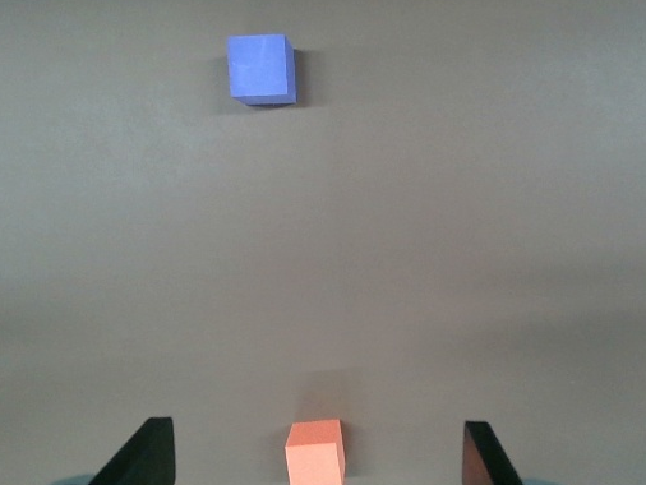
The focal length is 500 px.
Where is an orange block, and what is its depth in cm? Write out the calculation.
Location: (314, 456)
Edges: (286, 460), (345, 455)
Span in pixels = √((345 − 286)² + (460 − 455)²) = 59 px
True span ≈ 7.0 cm
Distance from the camera = focal length × true span / span in pixels = 500 × 7.0 / 59 = 59.3 cm
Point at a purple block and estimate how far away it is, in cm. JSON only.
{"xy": [258, 69], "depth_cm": 50.5}
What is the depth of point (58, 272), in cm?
60.4
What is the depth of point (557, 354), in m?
0.606
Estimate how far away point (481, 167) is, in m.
0.573
